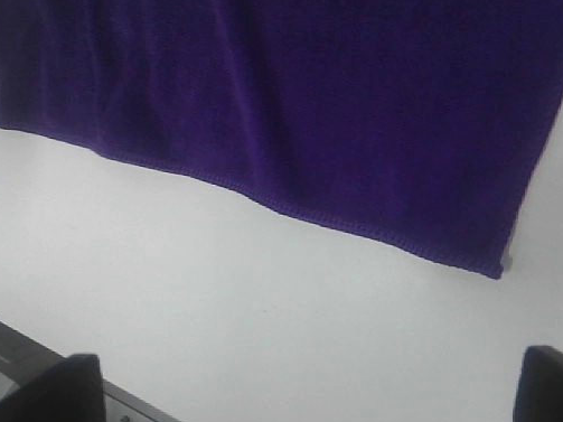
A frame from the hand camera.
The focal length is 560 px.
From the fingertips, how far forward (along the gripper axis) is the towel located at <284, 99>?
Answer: 0.163 metres.
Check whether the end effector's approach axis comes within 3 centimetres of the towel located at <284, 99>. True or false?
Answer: False.
